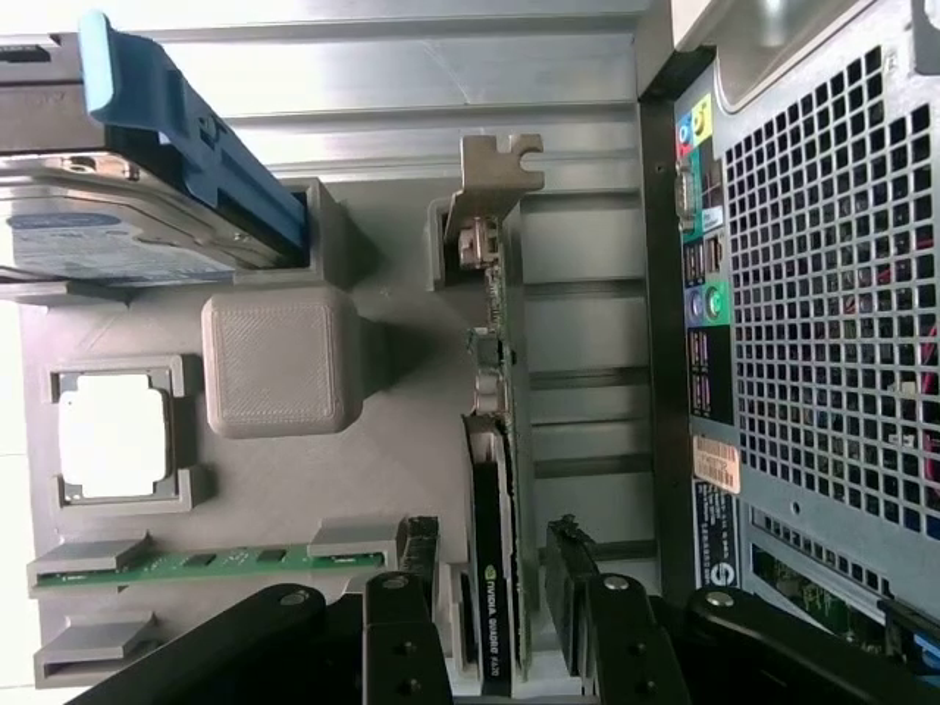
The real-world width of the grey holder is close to 1.2in.
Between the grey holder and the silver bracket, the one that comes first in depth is the grey holder.
